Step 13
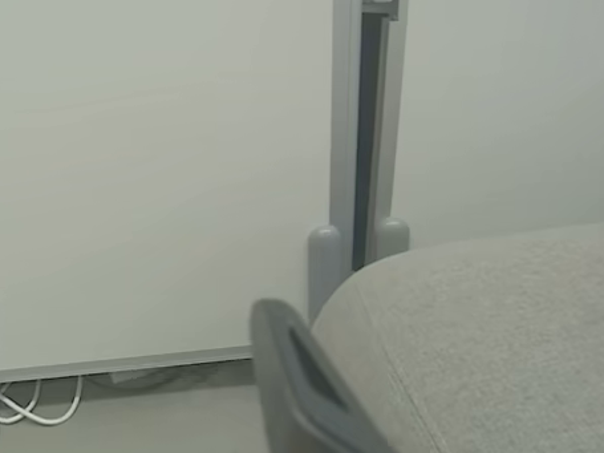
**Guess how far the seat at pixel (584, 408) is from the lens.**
Roughly 13.1 inches

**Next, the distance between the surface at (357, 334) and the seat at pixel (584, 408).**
Roughly 6.0 inches

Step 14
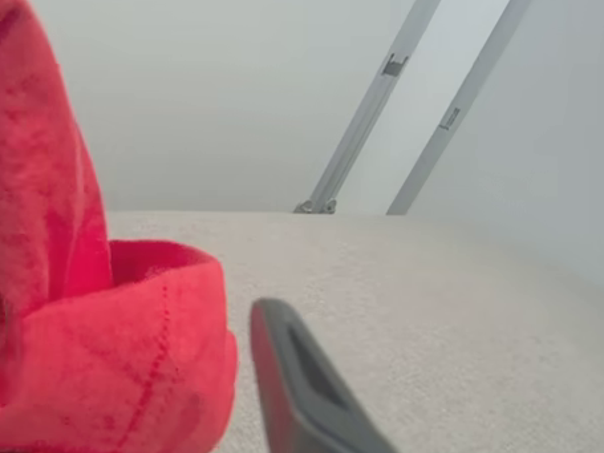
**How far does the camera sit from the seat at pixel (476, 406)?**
Roughly 16.4 inches

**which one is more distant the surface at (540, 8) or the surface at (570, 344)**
The surface at (540, 8)

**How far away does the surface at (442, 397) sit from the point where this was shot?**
Roughly 16.1 inches

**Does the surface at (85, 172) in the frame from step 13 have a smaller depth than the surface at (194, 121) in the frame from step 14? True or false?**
True

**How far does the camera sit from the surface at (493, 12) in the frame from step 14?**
Roughly 44.1 inches

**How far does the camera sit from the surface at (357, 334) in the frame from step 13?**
Roughly 17.9 inches

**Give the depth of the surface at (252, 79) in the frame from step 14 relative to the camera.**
Roughly 37.7 inches

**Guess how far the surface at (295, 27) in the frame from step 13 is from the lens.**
Roughly 28.3 inches

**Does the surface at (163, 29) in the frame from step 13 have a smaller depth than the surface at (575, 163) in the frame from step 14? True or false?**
True

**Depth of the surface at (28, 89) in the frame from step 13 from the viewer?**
Roughly 26.5 inches

